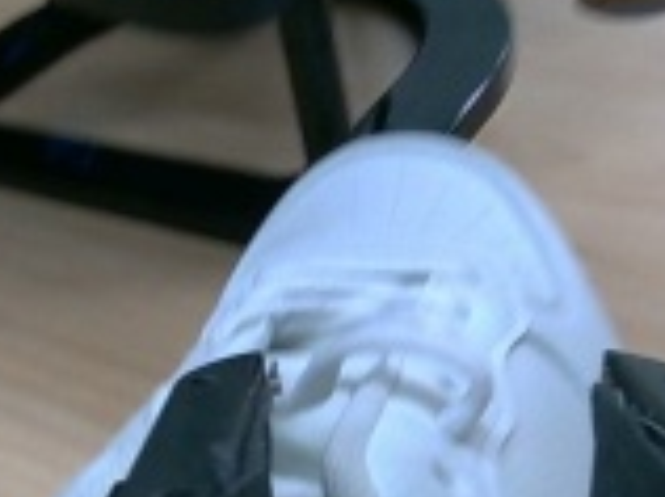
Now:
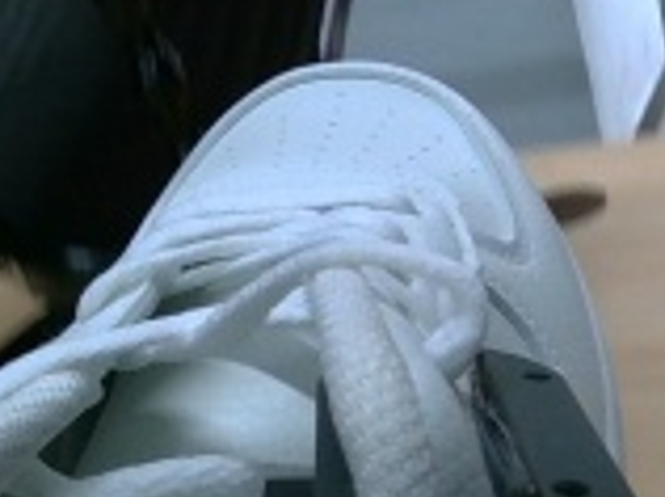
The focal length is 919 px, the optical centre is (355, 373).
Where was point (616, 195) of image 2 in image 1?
out of view
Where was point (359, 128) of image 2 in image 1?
moved
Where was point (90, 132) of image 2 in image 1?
out of view
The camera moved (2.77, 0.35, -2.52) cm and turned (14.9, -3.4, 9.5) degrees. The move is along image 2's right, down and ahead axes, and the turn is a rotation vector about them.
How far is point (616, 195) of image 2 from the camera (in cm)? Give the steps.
In image 1: out of view, so can't triangulate
Depth ≈ 45.4 cm
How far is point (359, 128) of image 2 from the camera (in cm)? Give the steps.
In image 1: it moved, so can't triangulate
Depth ≈ 19.5 cm
